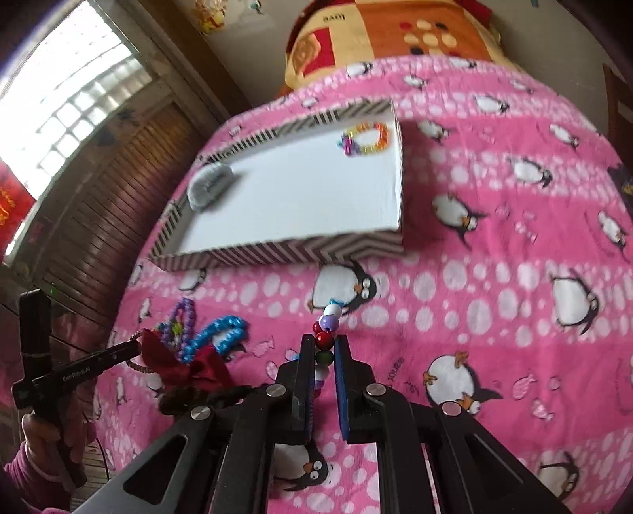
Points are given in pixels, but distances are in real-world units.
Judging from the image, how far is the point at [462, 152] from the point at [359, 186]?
124mm

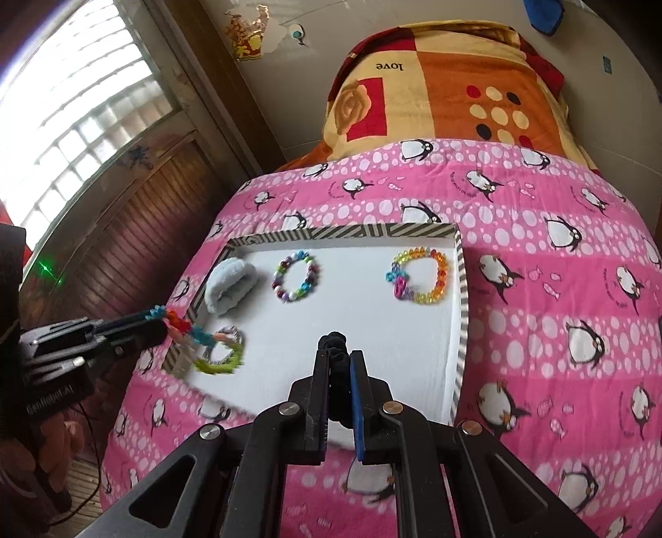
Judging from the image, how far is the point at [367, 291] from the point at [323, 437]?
212mm

